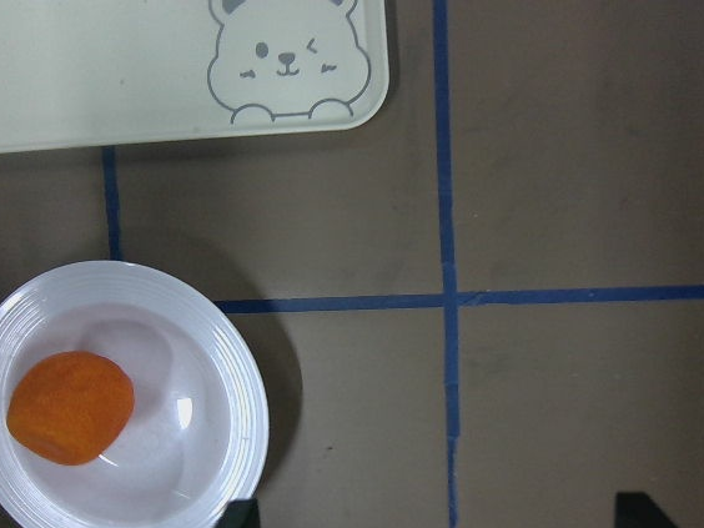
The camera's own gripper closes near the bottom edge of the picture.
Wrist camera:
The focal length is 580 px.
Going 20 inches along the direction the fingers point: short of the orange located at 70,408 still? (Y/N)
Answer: N
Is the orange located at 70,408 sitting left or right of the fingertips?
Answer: Left
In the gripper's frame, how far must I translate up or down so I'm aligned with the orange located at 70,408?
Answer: Down by 1.5 inches
